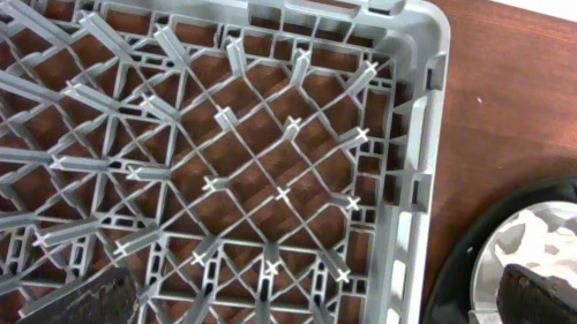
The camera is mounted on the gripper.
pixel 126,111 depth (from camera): 355 mm
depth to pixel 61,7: 360 mm
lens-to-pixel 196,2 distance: 328 mm
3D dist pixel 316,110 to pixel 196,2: 142 mm
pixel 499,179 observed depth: 383 mm
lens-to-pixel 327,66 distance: 368 mm
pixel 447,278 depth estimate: 361 mm
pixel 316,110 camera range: 363 mm
